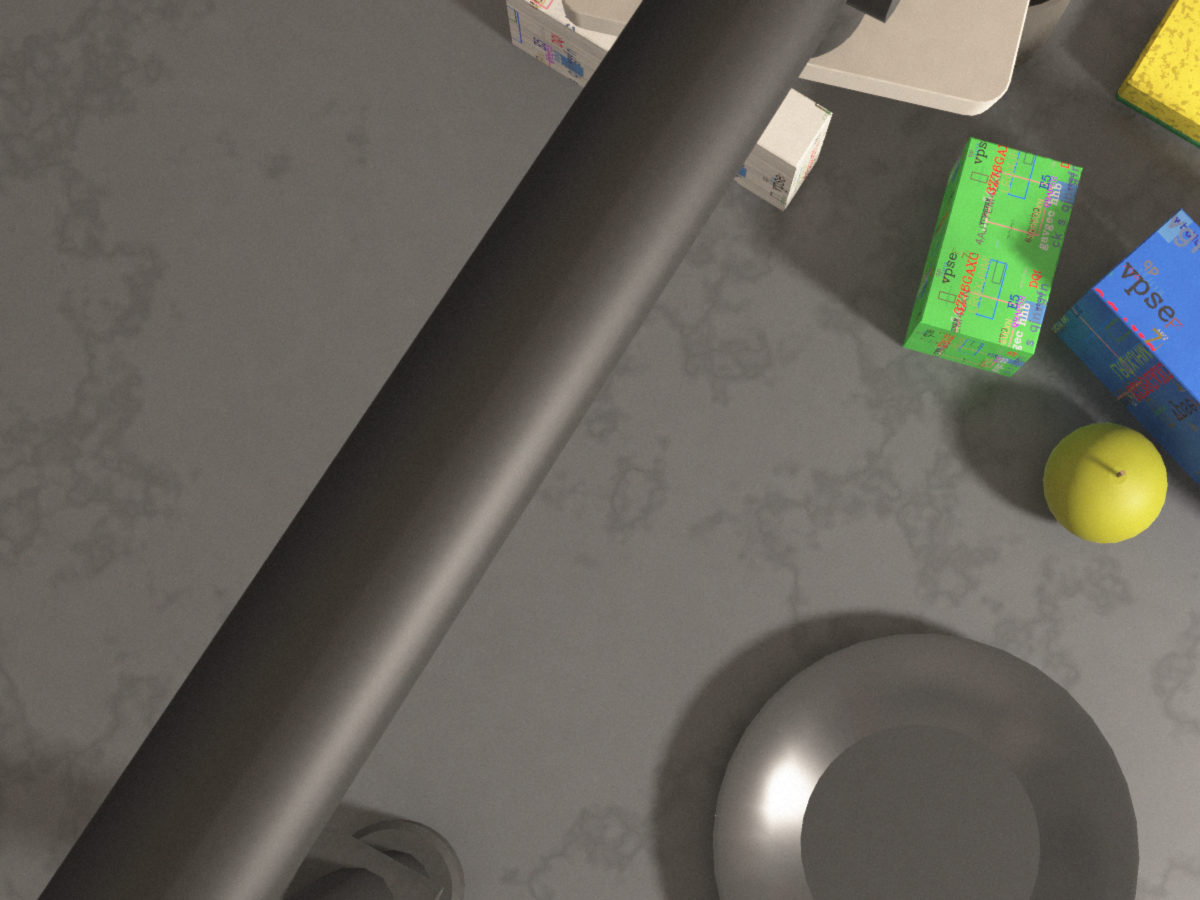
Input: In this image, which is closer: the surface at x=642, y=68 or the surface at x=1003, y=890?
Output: The surface at x=642, y=68.
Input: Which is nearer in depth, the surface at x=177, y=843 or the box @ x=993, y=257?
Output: The surface at x=177, y=843.
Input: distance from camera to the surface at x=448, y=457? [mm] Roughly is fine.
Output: 421 mm.
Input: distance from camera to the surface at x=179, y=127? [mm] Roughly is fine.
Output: 1134 mm.
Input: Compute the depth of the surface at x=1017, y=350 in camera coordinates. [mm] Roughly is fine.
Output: 1047 mm.
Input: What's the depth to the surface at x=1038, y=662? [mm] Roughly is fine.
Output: 1085 mm.
